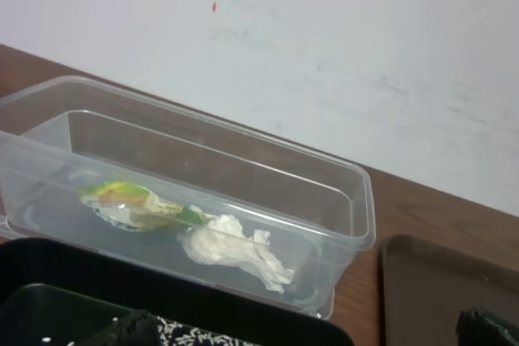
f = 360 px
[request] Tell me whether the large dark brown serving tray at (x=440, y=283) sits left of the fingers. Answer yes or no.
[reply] No.
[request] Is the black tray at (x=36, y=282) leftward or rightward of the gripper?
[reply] left
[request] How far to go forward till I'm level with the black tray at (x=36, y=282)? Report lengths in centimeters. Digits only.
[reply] 14.4
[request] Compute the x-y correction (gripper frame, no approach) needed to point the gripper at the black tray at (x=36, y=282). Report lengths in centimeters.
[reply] left by 20.5, down by 10.3
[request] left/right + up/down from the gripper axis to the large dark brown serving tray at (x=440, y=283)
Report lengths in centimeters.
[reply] right by 15.8, down by 20.3
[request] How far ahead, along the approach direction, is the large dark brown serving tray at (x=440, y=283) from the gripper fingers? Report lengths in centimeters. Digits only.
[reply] 26.7
